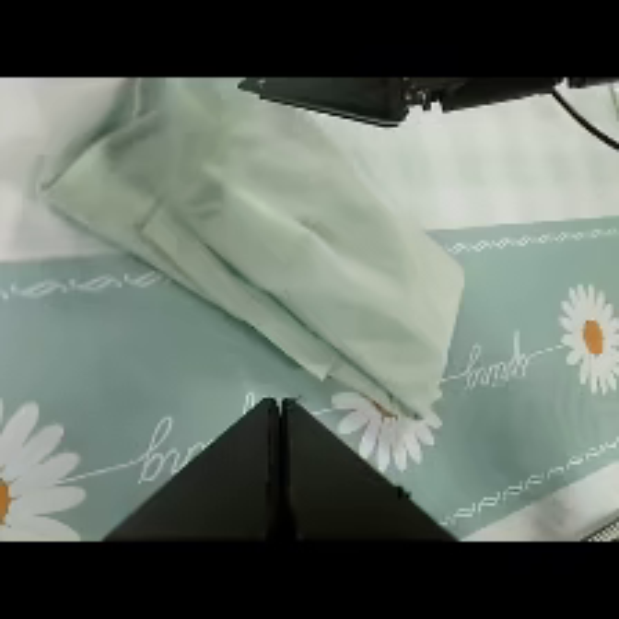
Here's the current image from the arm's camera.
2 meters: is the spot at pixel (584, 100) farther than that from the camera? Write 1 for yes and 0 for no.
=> 0
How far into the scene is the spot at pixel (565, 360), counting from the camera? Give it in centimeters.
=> 67.8 centimeters
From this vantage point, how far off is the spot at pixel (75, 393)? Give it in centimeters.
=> 38.9 centimeters
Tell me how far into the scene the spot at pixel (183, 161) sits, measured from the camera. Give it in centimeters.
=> 46.4 centimeters
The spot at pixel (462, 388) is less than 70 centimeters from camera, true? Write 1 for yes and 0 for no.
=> 1
